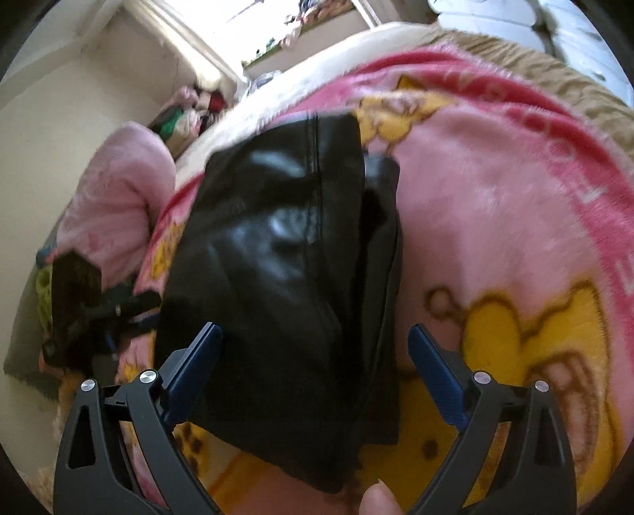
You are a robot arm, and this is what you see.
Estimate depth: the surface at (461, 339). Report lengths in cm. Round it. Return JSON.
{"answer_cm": 12}
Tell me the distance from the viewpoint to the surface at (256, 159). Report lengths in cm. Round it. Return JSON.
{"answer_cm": 19}
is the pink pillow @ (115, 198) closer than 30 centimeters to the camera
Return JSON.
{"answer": false}
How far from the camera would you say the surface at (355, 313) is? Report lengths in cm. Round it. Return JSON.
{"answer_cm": 13}
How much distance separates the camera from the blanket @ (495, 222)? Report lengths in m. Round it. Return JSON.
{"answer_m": 0.14}
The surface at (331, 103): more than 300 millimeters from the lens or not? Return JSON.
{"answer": true}
